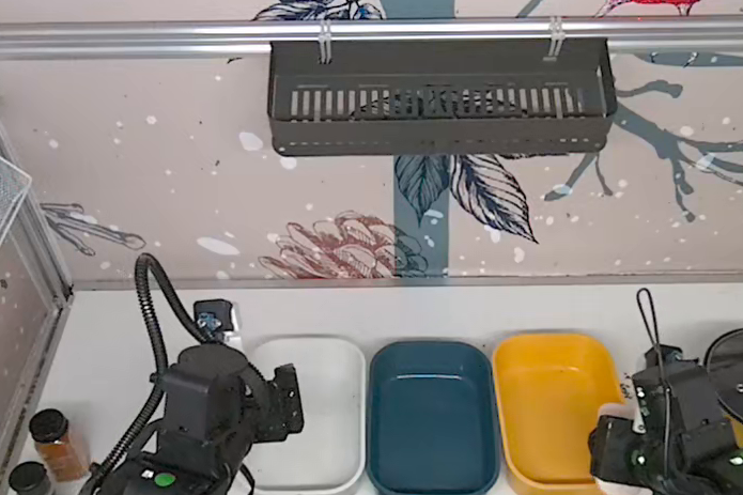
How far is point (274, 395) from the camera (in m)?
0.741
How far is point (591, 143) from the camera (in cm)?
92.8
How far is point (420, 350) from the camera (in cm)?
106.5
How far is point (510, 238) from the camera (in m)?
1.228
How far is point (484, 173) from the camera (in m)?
1.144
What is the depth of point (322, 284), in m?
1.270
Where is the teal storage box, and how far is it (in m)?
(432, 408), 1.076 m
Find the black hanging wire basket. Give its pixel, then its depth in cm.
(406, 97), 106.5 cm
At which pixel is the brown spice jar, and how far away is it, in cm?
(62, 458), 96.8 cm
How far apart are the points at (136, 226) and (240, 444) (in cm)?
64.1
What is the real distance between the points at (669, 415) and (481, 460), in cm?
38.0
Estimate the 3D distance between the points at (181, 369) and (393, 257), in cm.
67.8
